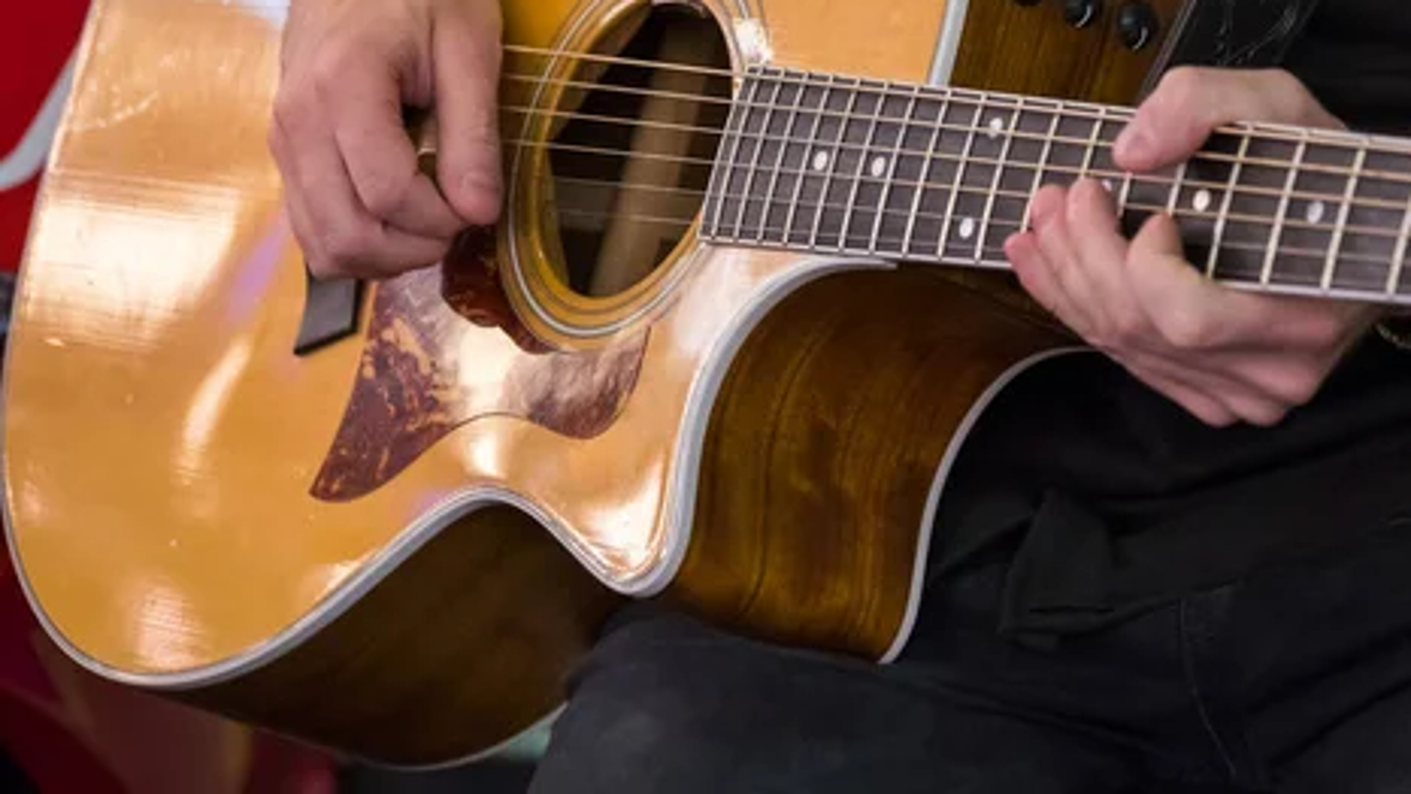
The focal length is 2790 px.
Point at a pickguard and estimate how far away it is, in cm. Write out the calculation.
Pixel: (464, 374)
Edges: (349, 401), (646, 328)
Apparent size = √((646 - 349)² + (401 - 328)²) = 306 px
Real size ≈ 12.2 cm
Depth = focal length · real size / apparent size = 2790 · 12.2 / 306 = 111.2 cm
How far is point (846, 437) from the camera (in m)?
1.08
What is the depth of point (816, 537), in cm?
108.4
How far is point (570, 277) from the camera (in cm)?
113.1
